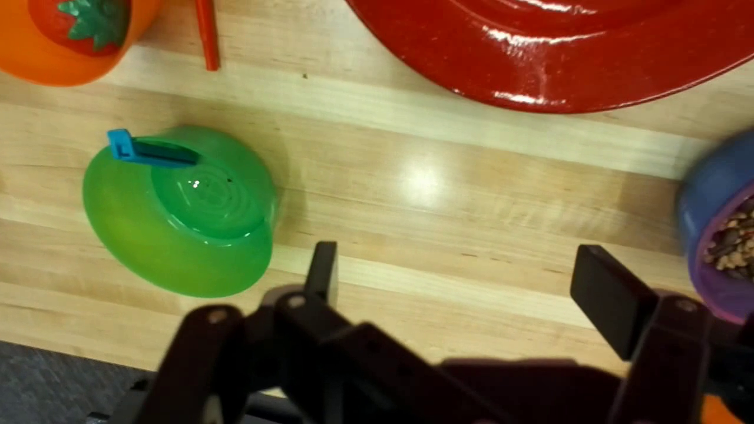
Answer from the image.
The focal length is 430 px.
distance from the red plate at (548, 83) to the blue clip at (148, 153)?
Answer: 22.0 centimeters
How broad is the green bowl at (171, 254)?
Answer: 11.8 centimeters
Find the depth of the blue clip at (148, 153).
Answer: 24.5 centimeters
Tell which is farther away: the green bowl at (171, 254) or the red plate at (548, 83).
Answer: the green bowl
